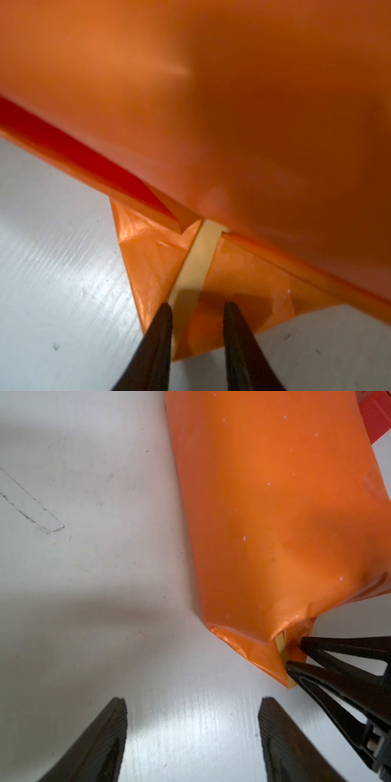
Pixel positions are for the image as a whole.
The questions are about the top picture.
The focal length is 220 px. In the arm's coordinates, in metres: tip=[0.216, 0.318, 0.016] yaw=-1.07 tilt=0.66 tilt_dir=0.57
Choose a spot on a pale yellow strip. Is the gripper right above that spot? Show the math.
Pale yellow strip: at (197, 256)
Going straight down, the gripper lands at: (196, 312)
Error right in the picture ≈ 0.000 m
Error up in the picture ≈ 0.023 m
Picture right, in the arm's axes = (cos(yaw), sin(yaw)) = (cos(-1.07), sin(-1.07)) = (0.480, -0.877)
Picture up, in the arm's axes = (-sin(yaw), cos(yaw)) = (0.877, 0.480)
Move = error right · picture right + error up · picture up = 0.000 · (0.480, -0.877) + 0.023 · (0.877, 0.480) = (0.020, 0.011) m
New position = tip + move = (0.216, 0.318) + (0.020, 0.011) = (0.236, 0.329) m
Length of the move = √(0.020² + 0.011²) = 0.023 m
Lined up (within 0.02 m)? 0.023 ≥ 0.02, so no
